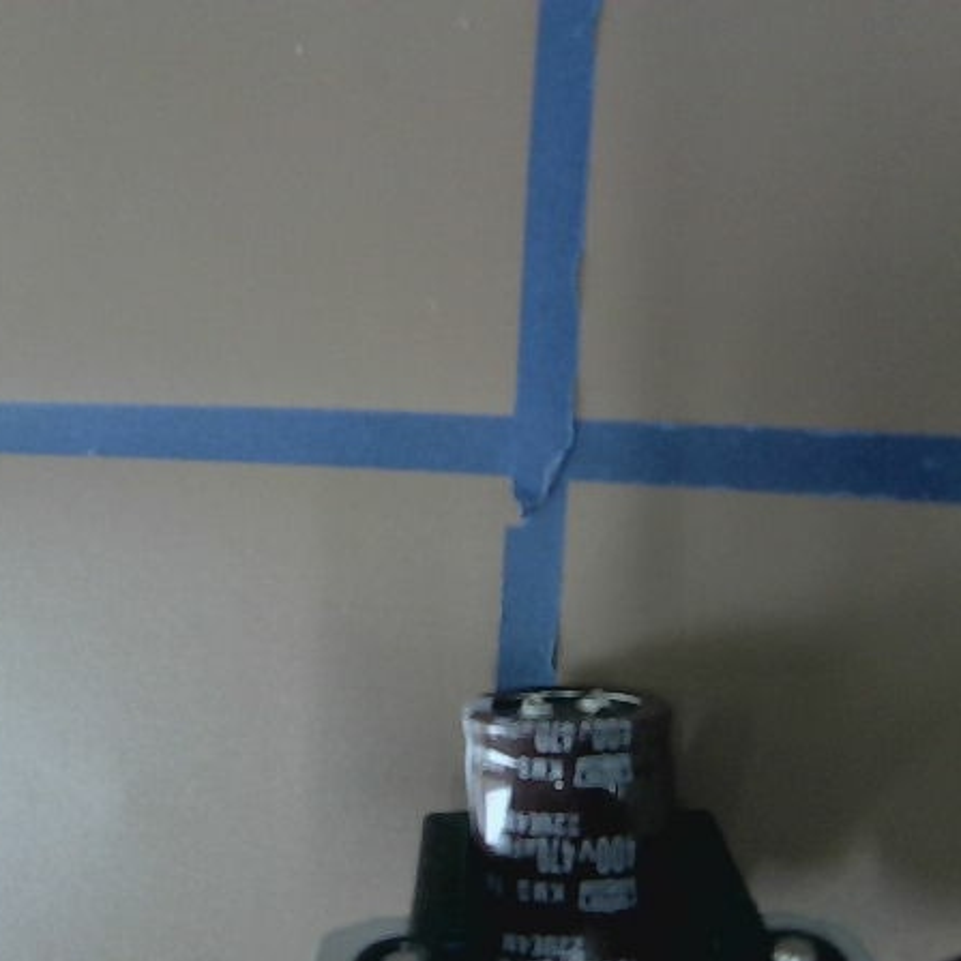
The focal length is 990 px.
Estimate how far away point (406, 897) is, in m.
0.170
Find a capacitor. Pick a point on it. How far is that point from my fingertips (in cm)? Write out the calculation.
Where the fingertips would meet: at (565, 874), depth ≈ 16.0 cm
Capacitor: at (565, 766), depth ≈ 11.6 cm
Ahead = object depth - fingertip depth = 11.6 - 16.0 = -4.4 cm
Right of the fingertips ≈ -0.3 cm
Down from the fingertips ≈ -2.9 cm
Total distance = √(ahead² + right² + down²) = √((-4.4)² + (-0.3)² + (-2.9)²) = 5.3 cm
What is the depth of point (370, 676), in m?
0.171
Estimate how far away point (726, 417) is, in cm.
15.3
